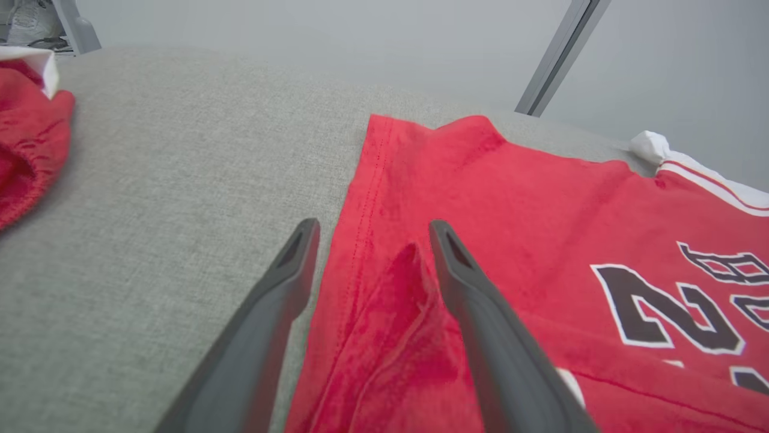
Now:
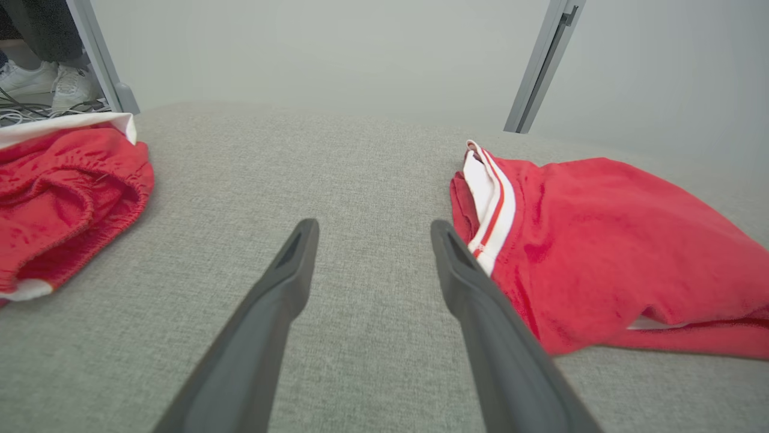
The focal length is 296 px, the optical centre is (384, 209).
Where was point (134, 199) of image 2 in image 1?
[32, 177]
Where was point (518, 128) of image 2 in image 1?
[530, 110]
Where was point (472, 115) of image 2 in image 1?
[482, 92]
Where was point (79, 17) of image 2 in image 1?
out of view
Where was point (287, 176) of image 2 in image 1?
[258, 154]
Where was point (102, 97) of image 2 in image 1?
[64, 34]
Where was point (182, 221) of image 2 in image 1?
[99, 212]
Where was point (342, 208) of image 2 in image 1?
[330, 207]
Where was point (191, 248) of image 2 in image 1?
[106, 257]
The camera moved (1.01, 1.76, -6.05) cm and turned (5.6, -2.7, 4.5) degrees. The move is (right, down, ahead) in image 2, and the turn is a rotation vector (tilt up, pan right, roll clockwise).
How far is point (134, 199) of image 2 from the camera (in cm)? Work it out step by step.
Match in image 1: (32, 177)
Lens distortion: too large to triangulate
Depth by eye ≈ 20.0 cm
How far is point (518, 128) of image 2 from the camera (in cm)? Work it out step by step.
Match in image 1: (530, 110)
Lens distortion: small
Without the rotation = (530, 110) rotated by (-5.6, 2.7, -4.5) degrees = (536, 128)
Disparity in x = 536 - 518 = 18 px
Pixels from centre = 536 - 384 = 152 px
Depth = (focal length * move right - pixels from centre * move ahead) / disparity = (296 * 1.01 - 152 * (-6.05)) / 18 = (298.96 - (-919.6)) / 18 = 1218.56 / 18 = 67.7 cm
